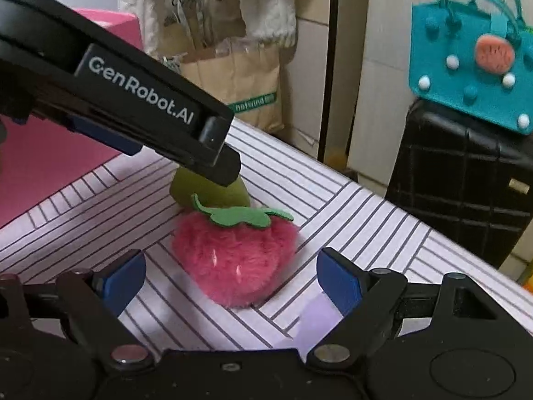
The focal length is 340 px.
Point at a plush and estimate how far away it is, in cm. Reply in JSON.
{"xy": [235, 262], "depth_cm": 15.2}
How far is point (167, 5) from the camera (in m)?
1.205
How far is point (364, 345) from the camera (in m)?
0.061
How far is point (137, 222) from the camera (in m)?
0.215
